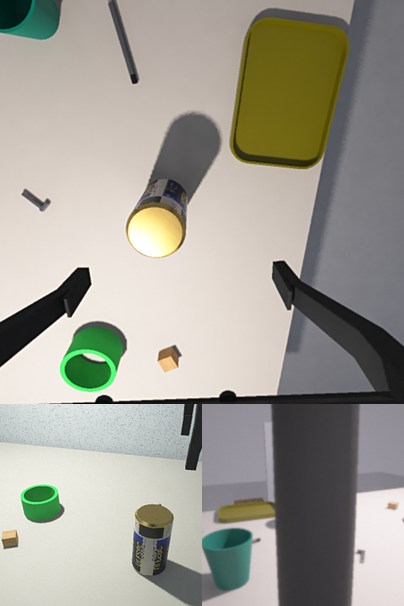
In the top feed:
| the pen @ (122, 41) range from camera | 34.0 centimetres |
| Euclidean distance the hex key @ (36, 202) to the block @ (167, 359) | 34.0 centimetres |
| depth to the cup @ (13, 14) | 32.7 centimetres |
